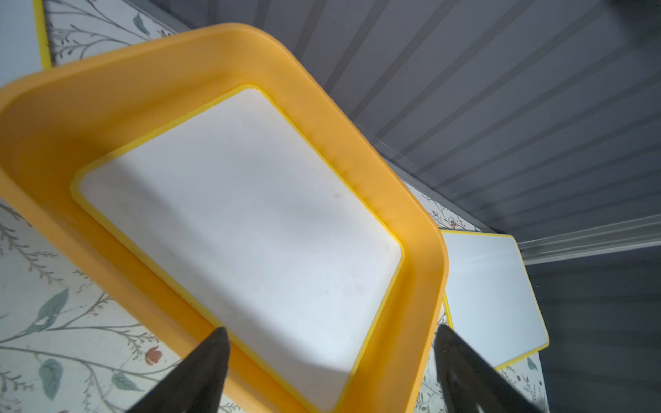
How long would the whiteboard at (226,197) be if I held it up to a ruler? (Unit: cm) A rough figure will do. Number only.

29

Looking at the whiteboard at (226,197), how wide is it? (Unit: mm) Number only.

200

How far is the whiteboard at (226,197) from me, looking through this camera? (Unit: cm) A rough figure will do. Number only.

23

